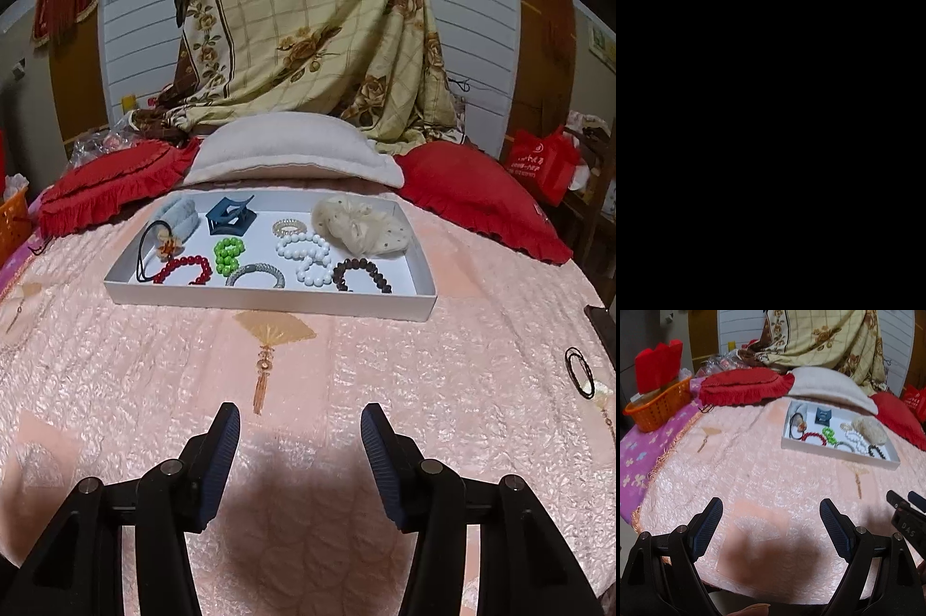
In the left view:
From this vantage point, how far off is the pendant @ (x=160, y=249) (cm)? Number only. 31.5
Please report how much more distance separates the camera from the cream scrunchie @ (x=359, y=226) than from the surface at (x=130, y=301). Measure in cm. Number only. 5.4
From where this photo was taken, how far away is the white tray @ (x=274, y=298) (cm)? Number only. 26.4
Could you tell me how far apart the white tray @ (x=274, y=298) and the surface at (x=369, y=363) really are (cm)? Number only. 10.2
depth of the cream pillow @ (x=293, y=152)
Measure in cm. Number only. 44.2
How far from the camera would you say the surface at (x=453, y=176) is (cm)? Number only. 44.5
How far does the surface at (x=174, y=128) lie from the point of view of this shot (cm)? Number only. 75.8
